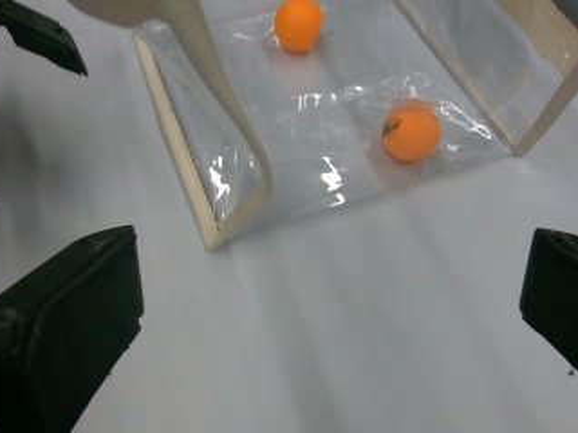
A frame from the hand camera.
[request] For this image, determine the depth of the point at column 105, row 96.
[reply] 0.300 m.
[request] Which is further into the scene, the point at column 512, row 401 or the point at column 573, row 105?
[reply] The point at column 573, row 105.
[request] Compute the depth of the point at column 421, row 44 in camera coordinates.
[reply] 0.350 m.
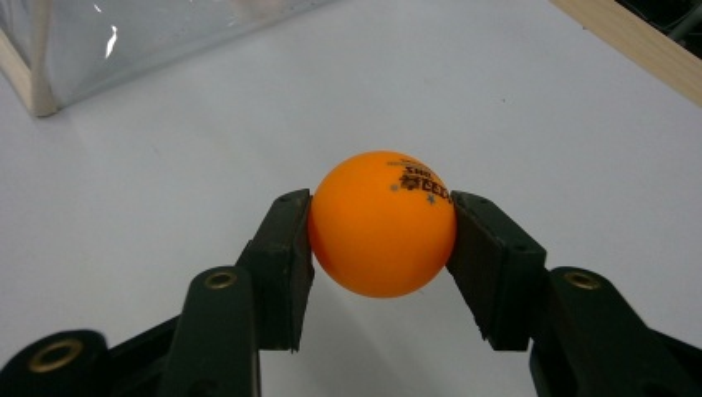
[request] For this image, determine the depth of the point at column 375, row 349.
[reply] 0.151 m.
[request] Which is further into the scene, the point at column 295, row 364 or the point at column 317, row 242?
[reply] The point at column 295, row 364.
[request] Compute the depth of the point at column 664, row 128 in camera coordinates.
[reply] 0.227 m.
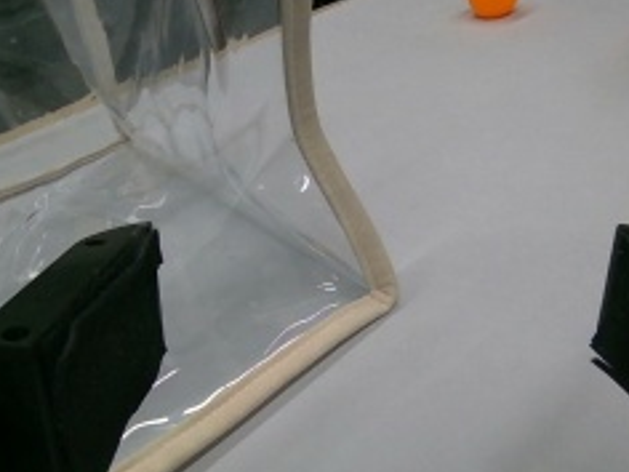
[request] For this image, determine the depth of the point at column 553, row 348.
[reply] 0.182 m.
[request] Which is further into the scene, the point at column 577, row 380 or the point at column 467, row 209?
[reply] The point at column 467, row 209.
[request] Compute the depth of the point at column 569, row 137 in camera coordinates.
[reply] 0.289 m.
